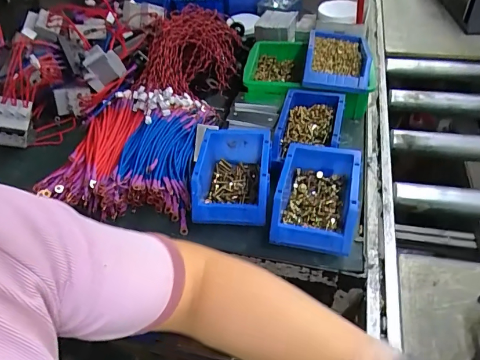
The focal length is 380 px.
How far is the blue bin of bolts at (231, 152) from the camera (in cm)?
58.4
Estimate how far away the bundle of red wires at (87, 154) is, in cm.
67.1
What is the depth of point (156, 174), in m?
0.624
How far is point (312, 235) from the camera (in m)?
0.509
